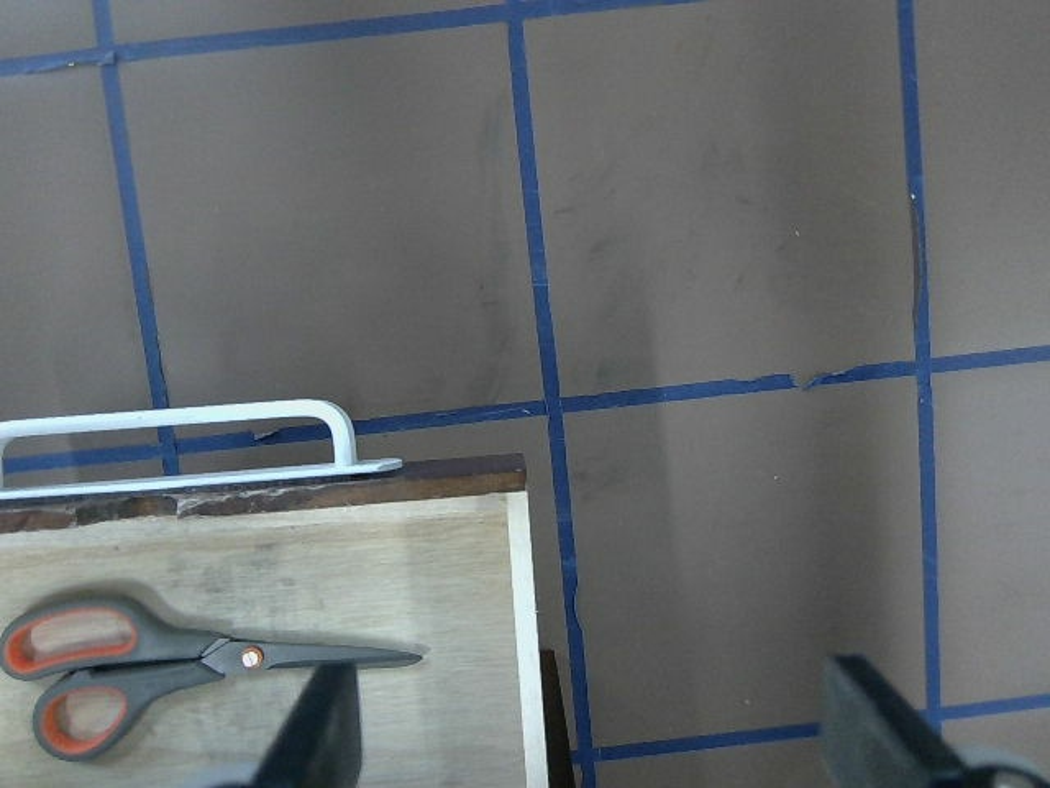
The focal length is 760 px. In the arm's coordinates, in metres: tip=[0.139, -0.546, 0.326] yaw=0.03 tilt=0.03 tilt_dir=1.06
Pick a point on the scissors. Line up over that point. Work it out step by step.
Scissors: pixel (125, 657)
Spot straight below the gripper: (540, 452)
Gap right in the picture ~ -0.202 m
Gap up in the picture ~ -0.076 m
Picture right, in the arm's axes = (cos(yaw), sin(yaw)) = (cos(0.03), sin(0.03)) = (1.000, 0.030)
Picture up, in the arm's axes = (-sin(yaw), cos(yaw)) = (-0.030, 1.000)
Move = gap right * picture right + gap up * picture up = -0.202 * (1.000, 0.030) + (-0.076) * (-0.030, 1.000) = (-0.200, -0.082) m
Goal = tip + move = (0.139, -0.546) + (-0.200, -0.082) = (-0.061, -0.628) m
Distance to move = sqrt((-0.200)**2 + (-0.082)**2) = 0.216 m
Lined up before the move (within 0.02 m)? 0.216 >= 0.02, so no
